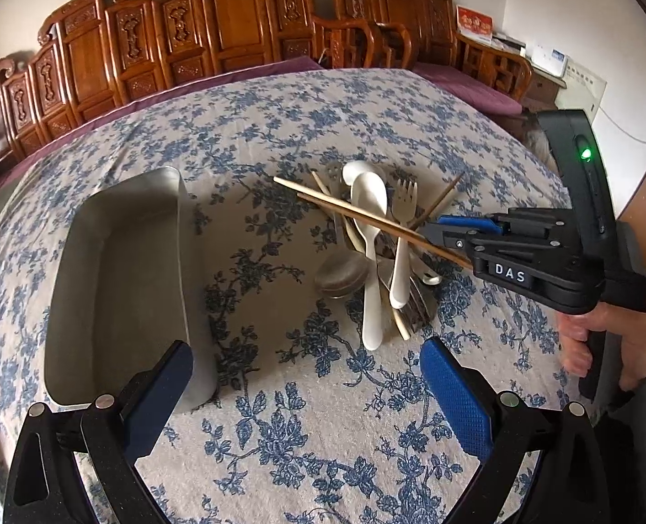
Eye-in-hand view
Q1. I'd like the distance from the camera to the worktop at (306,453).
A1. 5.7 inches

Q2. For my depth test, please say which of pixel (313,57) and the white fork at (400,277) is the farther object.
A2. pixel (313,57)

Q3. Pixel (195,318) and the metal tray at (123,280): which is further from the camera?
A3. the metal tray at (123,280)

